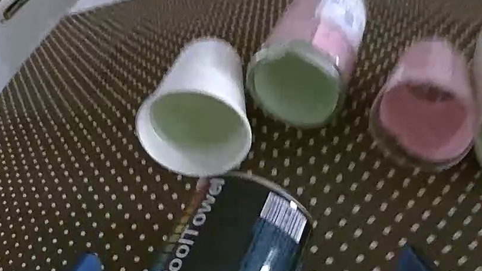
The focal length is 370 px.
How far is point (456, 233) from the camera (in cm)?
18.7
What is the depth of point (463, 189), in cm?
20.4
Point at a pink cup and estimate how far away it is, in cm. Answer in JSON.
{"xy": [425, 108], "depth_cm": 22.3}
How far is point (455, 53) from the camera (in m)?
0.211
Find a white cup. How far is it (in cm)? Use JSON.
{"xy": [193, 125], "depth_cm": 25.4}
